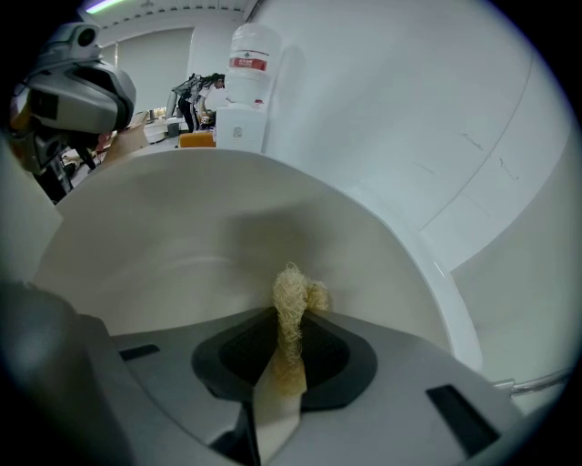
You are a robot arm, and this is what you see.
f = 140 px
Does the point at 271,248 lie farther from the camera than the scrubber located at 293,305?
Yes
Let me know the depth of the point at 232,169. Answer in cm.
10.6 cm
Distance between the scrubber located at 293,305 and the point at 317,302 please
Answer in cm.
2.8 cm
